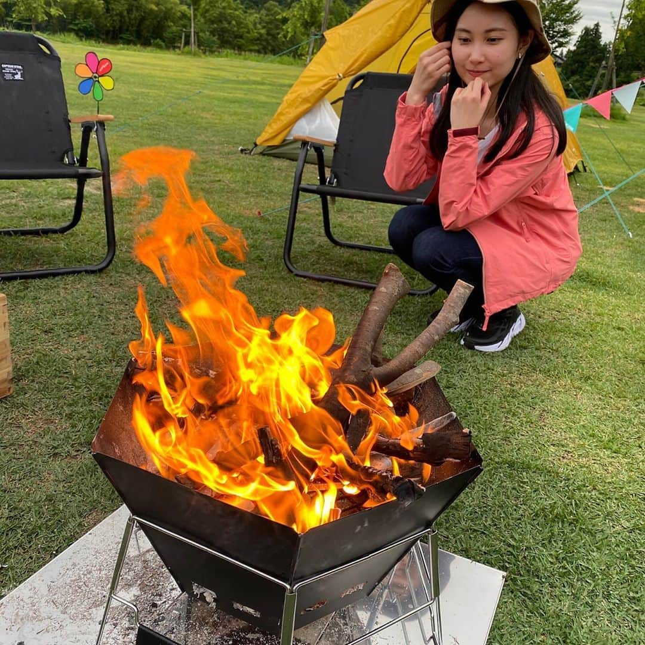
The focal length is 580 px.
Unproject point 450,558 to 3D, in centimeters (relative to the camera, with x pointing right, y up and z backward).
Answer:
(36, -67, -165)

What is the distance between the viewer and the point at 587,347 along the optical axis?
3.04m

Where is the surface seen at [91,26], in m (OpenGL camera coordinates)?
(-12.78, 16.39, -32.19)

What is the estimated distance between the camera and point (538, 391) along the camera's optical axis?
8.52 ft

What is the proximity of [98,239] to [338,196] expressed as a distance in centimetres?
161

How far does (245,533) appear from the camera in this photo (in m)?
1.06

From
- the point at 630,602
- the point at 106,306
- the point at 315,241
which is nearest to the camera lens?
the point at 630,602

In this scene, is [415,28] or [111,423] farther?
[415,28]

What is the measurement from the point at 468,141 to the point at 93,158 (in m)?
4.88

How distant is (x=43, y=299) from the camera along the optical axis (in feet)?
9.49

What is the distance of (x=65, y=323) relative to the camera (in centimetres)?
270

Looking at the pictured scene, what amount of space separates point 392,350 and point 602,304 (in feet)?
5.56

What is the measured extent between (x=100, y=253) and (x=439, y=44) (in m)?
2.31

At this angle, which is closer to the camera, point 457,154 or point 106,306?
point 457,154

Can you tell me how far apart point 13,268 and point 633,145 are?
12.9 metres

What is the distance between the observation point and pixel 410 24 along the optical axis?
518 centimetres

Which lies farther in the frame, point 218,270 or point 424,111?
point 424,111

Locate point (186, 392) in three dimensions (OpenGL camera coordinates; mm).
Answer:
(-353, -180, -1502)

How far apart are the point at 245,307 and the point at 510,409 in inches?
50.7

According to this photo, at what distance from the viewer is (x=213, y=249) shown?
6.51ft

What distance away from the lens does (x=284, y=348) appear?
157 centimetres

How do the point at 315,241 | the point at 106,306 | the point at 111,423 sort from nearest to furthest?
the point at 111,423, the point at 106,306, the point at 315,241

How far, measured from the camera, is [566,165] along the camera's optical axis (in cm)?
692
